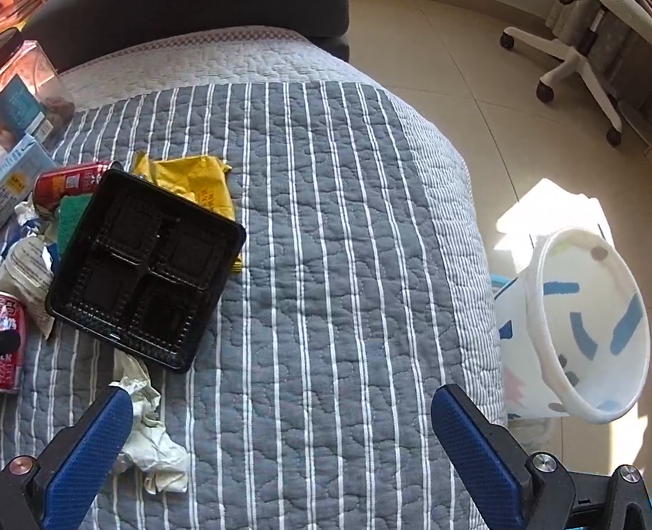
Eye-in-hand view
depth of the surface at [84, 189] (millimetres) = 258
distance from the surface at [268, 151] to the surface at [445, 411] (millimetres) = 301
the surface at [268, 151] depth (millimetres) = 341
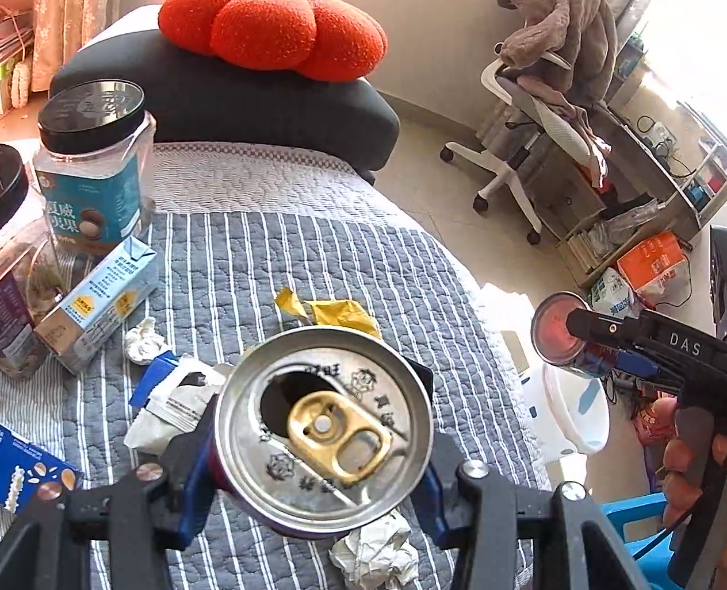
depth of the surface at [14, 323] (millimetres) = 152
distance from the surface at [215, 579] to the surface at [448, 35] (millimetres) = 1823
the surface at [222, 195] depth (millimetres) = 380
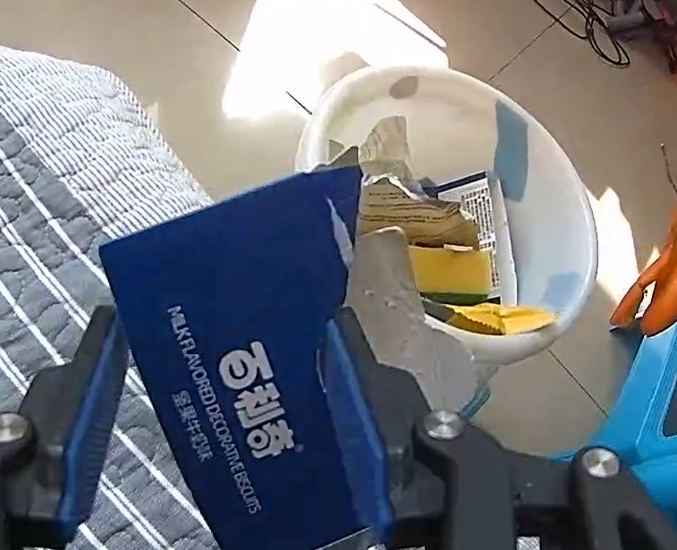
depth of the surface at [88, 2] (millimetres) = 710
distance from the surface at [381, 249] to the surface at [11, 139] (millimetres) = 227
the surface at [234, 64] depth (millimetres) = 722
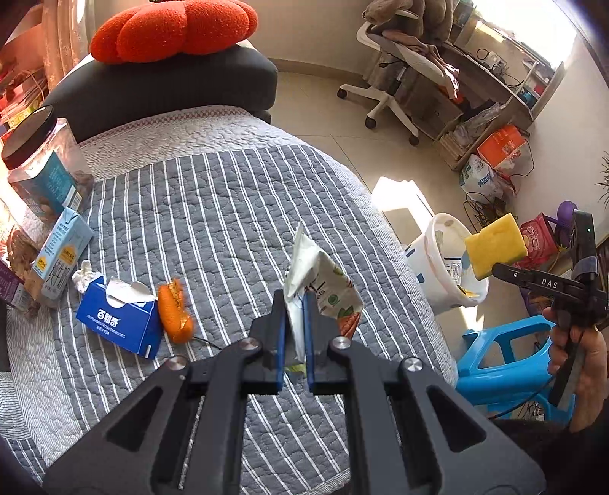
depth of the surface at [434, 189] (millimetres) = 1001
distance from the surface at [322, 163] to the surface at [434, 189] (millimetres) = 898
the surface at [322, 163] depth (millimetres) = 391
